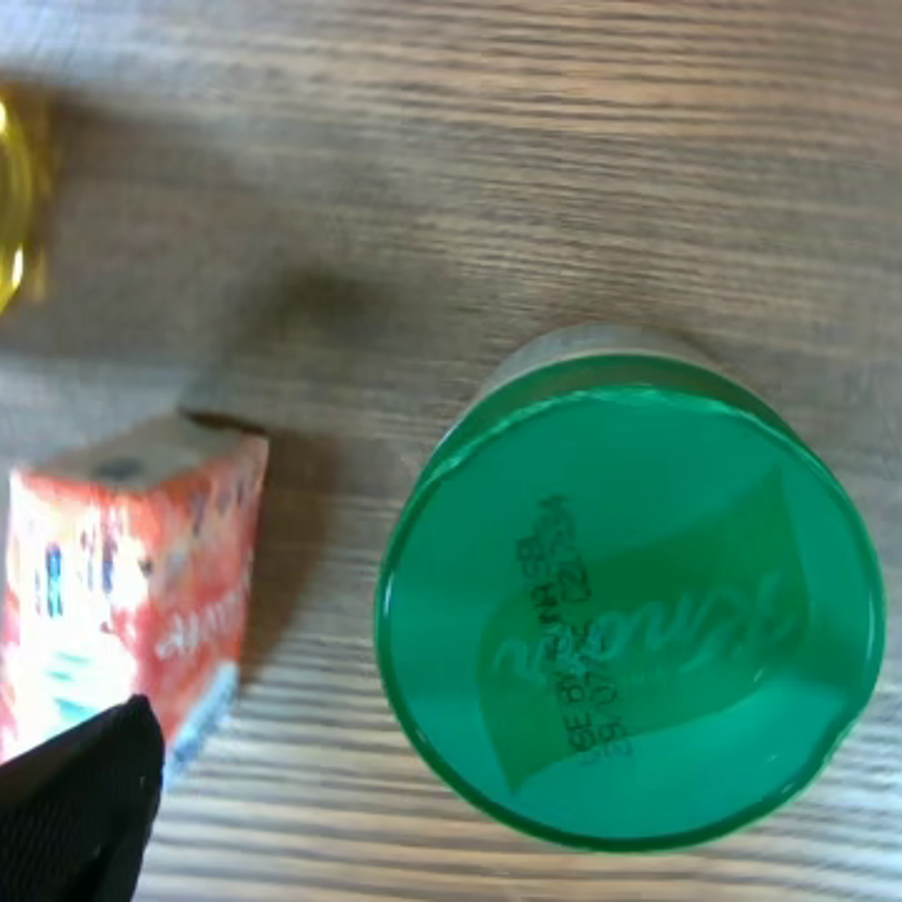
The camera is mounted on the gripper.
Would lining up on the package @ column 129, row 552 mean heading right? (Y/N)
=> N
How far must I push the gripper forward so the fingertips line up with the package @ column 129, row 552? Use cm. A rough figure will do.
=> ~4 cm
